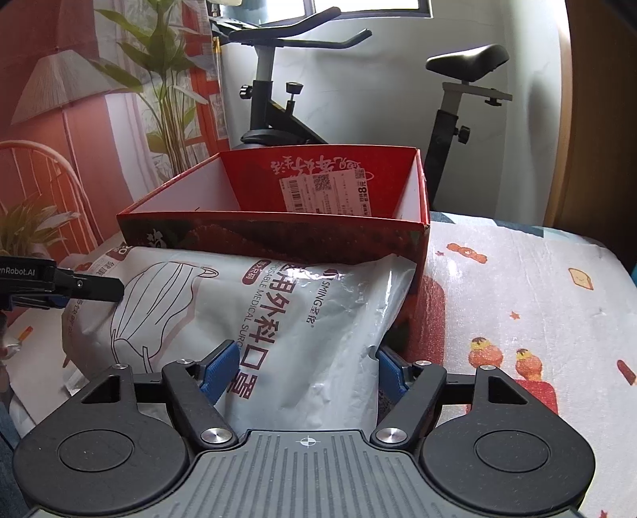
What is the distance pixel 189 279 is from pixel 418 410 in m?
0.159

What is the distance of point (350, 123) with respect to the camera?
1037 millimetres

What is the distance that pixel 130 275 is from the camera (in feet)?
0.658

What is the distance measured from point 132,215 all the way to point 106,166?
38.6 cm

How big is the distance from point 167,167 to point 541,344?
0.804 metres

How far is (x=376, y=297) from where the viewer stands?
0.156 m

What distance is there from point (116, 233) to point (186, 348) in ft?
1.786

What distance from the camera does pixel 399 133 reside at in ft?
3.224

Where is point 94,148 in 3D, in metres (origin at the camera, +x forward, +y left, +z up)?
(0.449, 0.433, 0.265)

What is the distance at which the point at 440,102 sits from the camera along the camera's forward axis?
2.781 feet

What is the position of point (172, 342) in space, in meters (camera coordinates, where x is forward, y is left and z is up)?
(0.165, 0.081, -0.039)

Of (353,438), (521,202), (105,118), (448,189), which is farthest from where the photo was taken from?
(448,189)

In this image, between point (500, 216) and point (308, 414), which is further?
point (500, 216)

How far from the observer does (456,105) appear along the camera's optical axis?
63.2 centimetres

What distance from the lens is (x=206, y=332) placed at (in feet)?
0.539

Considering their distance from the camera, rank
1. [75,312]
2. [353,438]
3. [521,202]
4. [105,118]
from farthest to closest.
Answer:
[521,202]
[105,118]
[75,312]
[353,438]

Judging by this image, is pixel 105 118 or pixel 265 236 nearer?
pixel 265 236

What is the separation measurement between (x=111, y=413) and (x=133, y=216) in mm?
251

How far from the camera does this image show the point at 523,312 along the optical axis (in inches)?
10.32

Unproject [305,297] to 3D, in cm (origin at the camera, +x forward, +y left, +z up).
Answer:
(16.2, 0.0, -1.0)

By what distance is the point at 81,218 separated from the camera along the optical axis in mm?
464

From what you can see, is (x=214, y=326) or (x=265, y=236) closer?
(x=214, y=326)

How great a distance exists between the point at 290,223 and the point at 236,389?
0.116 metres
